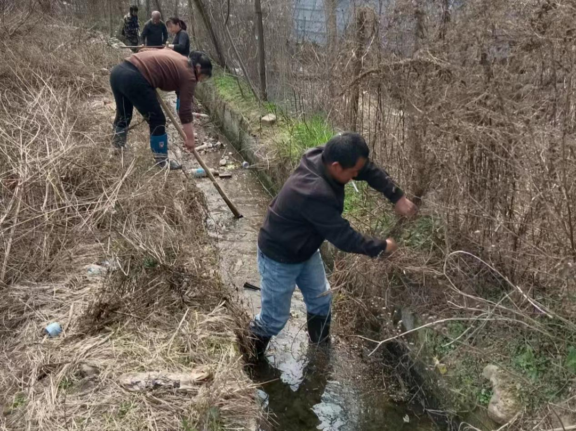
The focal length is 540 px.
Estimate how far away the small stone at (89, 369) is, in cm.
301.8
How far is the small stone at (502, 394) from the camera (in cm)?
295.5
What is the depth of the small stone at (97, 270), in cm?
399.2
